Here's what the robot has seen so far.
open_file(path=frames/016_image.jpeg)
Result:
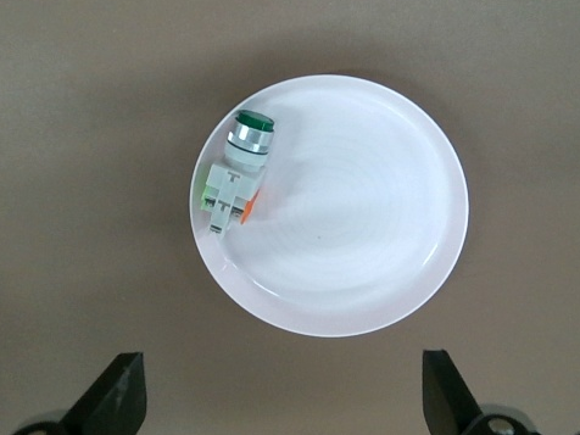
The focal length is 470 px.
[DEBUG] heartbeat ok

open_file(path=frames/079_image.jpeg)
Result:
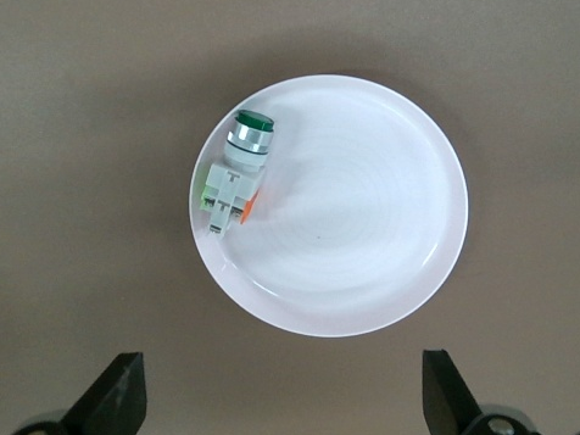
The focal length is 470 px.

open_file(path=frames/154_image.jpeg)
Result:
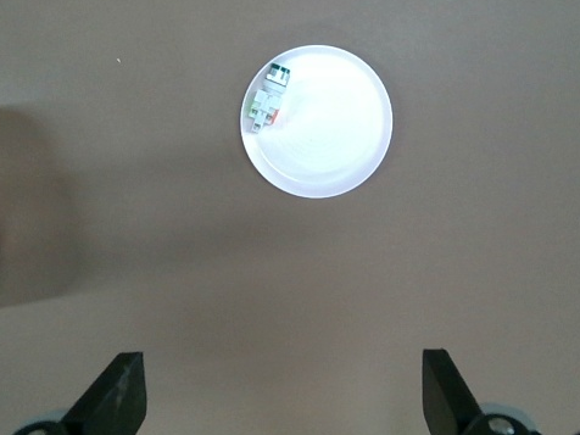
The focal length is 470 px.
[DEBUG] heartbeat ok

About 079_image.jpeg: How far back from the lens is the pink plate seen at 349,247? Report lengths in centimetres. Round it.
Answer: Somewhere near 34 cm.
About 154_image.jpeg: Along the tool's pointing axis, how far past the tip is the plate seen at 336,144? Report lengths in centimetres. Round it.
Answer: About 44 cm.
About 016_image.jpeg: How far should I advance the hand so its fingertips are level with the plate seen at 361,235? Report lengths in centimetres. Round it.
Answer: 17 cm more.
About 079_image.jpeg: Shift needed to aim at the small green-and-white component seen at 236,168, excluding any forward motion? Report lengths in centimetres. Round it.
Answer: Translate 4 cm left and 6 cm up.
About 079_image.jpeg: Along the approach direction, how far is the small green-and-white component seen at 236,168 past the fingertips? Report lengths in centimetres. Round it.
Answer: Roughly 14 cm ahead of the tips.
